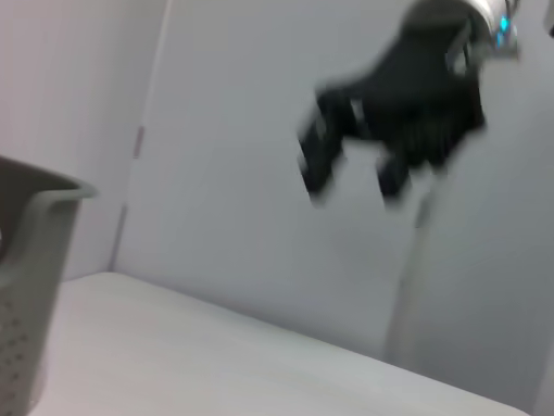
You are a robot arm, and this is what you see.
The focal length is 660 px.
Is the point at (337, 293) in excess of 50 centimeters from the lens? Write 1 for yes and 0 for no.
1

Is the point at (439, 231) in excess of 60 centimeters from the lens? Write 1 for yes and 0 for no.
1

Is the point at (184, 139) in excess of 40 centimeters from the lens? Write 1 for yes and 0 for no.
1

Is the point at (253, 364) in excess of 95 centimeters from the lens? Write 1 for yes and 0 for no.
0

